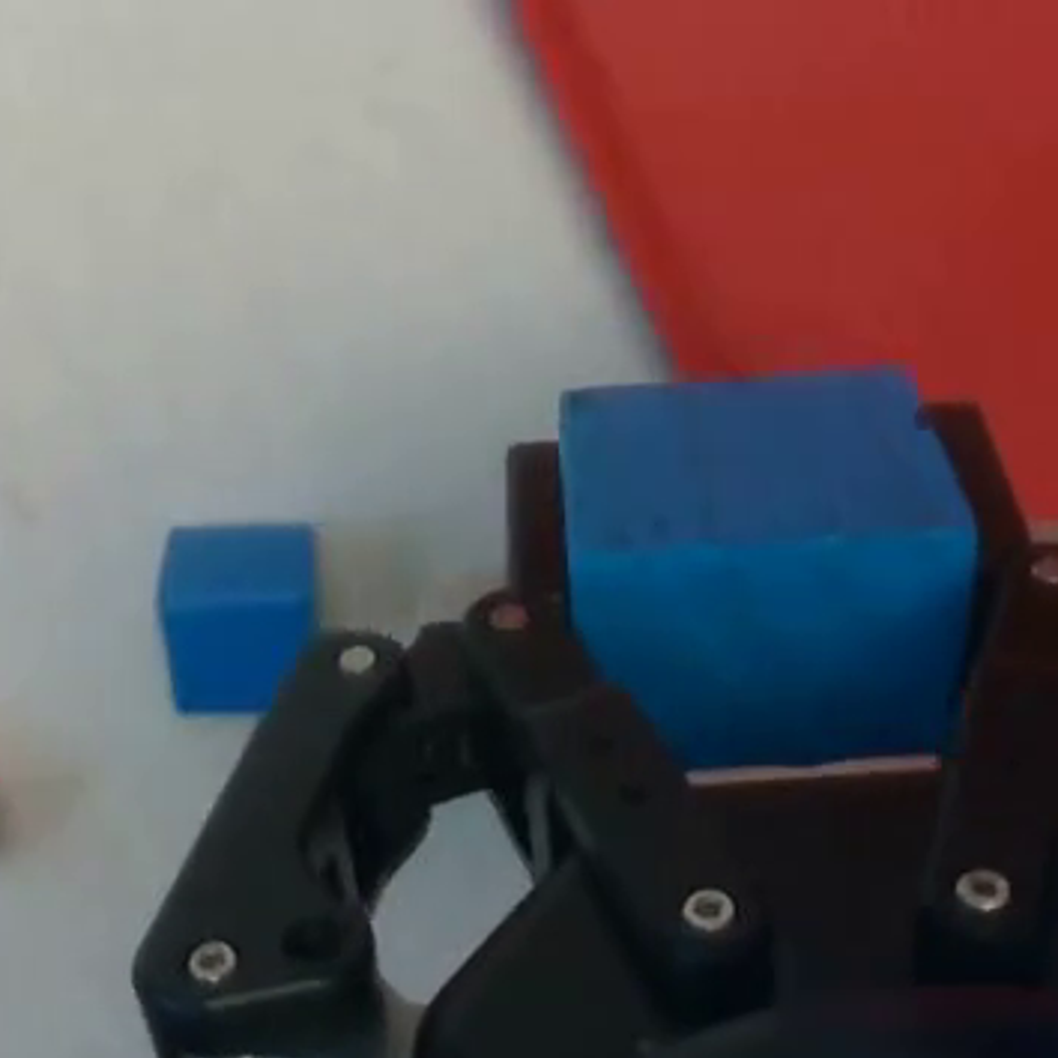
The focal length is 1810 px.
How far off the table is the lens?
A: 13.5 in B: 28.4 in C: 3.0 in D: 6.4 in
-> A
